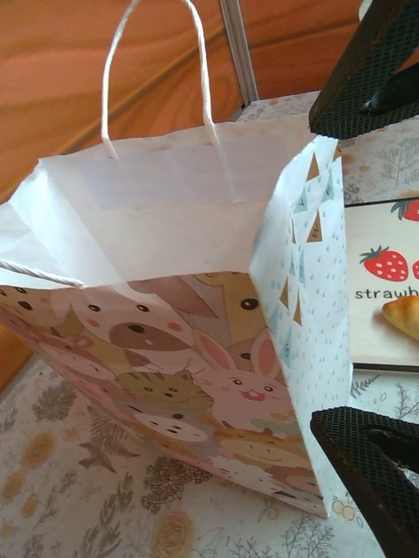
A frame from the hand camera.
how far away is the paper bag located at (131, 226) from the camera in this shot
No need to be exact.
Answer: Somewhere near 11 in.
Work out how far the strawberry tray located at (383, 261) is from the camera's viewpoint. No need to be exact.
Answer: About 16 in from the camera.
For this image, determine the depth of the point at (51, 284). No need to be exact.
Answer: 5 in, roughly.
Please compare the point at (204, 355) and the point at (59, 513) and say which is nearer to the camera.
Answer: The point at (204, 355) sits closer.
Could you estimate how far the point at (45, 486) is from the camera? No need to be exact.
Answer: Around 14 in.
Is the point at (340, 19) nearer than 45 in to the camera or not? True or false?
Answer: True.
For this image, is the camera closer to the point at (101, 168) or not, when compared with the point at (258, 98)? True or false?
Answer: True.
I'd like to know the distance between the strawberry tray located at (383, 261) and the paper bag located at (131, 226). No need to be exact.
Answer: Just about 12 in.
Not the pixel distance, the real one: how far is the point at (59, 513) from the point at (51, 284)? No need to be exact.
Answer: 13 in or so.
